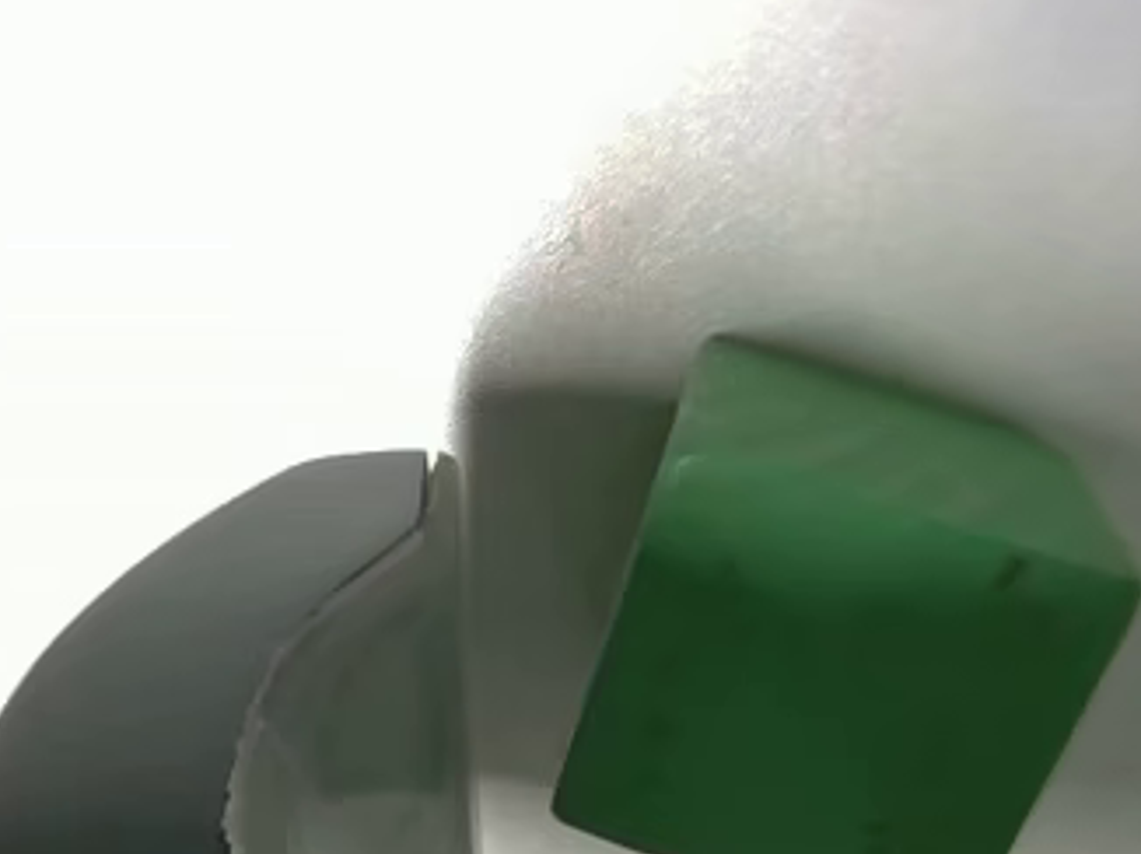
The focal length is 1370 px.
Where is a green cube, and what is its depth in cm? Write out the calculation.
Pixel: (880, 600)
Endpoints: (631, 574), (1076, 722)
Apparent span = √((1076 - 631)² + (722 - 574)²) = 469 px
True span ≈ 3.9 cm
Distance = focal length · true span / apparent span = 1370 · 3.9 / 469 = 11.4 cm
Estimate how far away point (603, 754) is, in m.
0.125
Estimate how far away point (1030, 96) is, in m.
0.132
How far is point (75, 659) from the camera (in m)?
0.093
